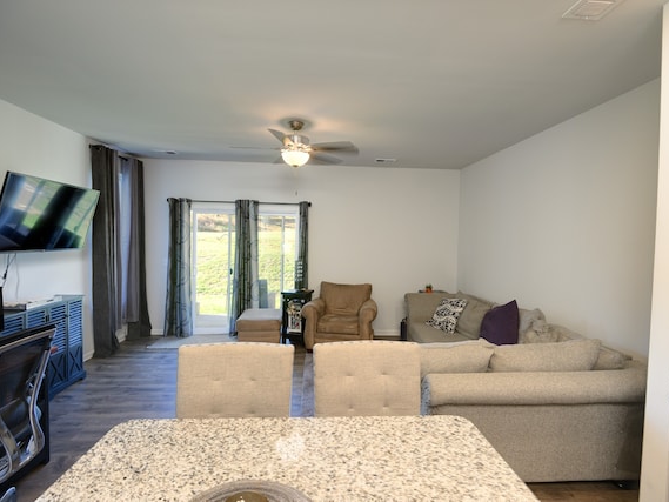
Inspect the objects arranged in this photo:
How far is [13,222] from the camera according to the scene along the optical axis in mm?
2894

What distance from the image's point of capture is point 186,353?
1.43m

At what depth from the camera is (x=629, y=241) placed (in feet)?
8.25

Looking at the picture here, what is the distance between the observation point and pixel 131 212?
4911 mm

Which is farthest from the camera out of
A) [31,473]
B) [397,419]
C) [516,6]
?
[31,473]

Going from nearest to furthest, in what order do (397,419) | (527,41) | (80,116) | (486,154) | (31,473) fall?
(397,419), (527,41), (31,473), (80,116), (486,154)

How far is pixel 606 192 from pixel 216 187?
4818 millimetres

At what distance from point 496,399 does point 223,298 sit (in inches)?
172

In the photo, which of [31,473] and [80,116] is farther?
[80,116]

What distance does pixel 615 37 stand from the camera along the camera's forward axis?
6.07 feet

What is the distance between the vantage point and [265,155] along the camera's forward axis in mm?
4826

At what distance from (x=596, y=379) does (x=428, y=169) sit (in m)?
4.06

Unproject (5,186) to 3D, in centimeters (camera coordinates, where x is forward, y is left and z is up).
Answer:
(272, 261, 51)

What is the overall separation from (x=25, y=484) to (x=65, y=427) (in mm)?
667

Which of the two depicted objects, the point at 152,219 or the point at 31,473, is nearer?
the point at 31,473

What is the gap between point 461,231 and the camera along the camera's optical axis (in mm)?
5469

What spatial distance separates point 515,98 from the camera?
8.73ft

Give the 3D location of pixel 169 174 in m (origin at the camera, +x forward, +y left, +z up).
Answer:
(5.26, 2.53, 1.18)

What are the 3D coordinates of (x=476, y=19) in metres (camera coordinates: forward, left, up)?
(1.72, -0.72, 1.17)

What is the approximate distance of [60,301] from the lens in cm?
337

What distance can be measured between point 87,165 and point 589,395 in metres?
5.38

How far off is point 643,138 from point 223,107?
3246mm
